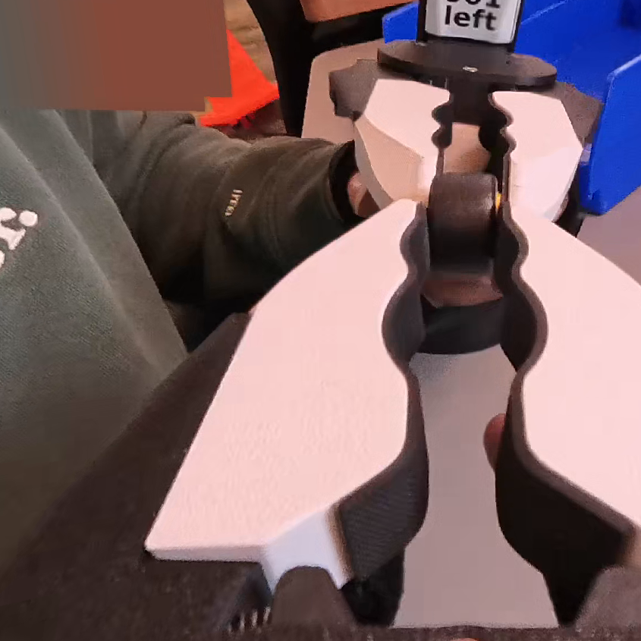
Looking at the spot at (523, 247) and the spot at (238, 231), what sits nearer the lens is the spot at (523, 247).
Looking at the spot at (470, 324) and the spot at (581, 394), what sits nearer the lens is the spot at (581, 394).
Looking at the spot at (601, 244) and the spot at (481, 536), what sits nearer the lens is the spot at (481, 536).
In camera coordinates, the spot at (1, 328) has a depth of 9 in.
A string stretched from the spot at (601, 244) to the spot at (1, 328) would measure 12 in.
Between the spot at (523, 247) and the spot at (481, 536), the distance is 7 in.
The distance of the spot at (238, 231) from the spot at (470, 324) is about 5 in.
